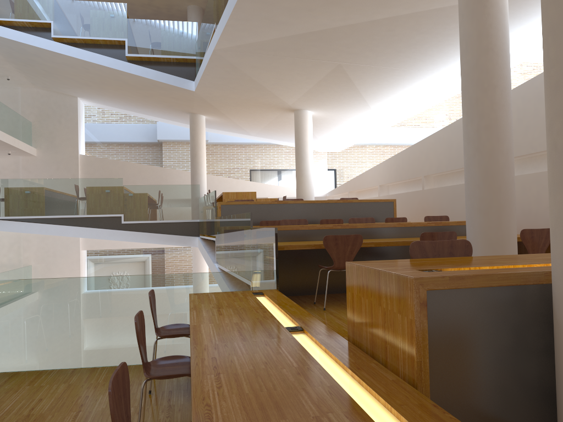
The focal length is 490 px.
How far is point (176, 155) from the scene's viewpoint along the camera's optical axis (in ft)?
49.8

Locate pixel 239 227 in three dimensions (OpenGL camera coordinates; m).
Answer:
(-0.52, -0.21, -6.05)

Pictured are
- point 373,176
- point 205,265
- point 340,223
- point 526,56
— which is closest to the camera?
point 526,56

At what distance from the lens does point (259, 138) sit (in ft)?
51.5

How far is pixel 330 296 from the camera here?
5287mm

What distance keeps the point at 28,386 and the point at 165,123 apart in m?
12.2

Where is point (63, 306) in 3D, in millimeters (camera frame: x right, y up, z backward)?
(-1846, -808, -4129)

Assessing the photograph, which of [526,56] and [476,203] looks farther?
[526,56]

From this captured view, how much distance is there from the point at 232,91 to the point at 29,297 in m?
7.09

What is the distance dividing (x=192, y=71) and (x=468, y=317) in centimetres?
1019

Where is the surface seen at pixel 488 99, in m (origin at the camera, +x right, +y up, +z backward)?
(1.83, 0.99, -4.32)

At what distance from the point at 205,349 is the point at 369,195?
1078 cm

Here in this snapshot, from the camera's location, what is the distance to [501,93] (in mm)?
4316

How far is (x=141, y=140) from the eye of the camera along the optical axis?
14984 mm

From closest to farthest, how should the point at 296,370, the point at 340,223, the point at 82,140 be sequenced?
1. the point at 296,370
2. the point at 340,223
3. the point at 82,140

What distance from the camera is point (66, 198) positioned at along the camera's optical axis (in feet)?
33.2

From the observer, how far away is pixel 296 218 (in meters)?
8.41

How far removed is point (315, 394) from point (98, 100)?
14257 mm

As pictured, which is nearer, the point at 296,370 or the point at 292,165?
the point at 296,370

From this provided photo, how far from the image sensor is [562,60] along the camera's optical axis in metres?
1.58

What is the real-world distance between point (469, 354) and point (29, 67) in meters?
13.0

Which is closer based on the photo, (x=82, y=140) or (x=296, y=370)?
(x=296, y=370)

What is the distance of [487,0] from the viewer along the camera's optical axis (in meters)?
4.34
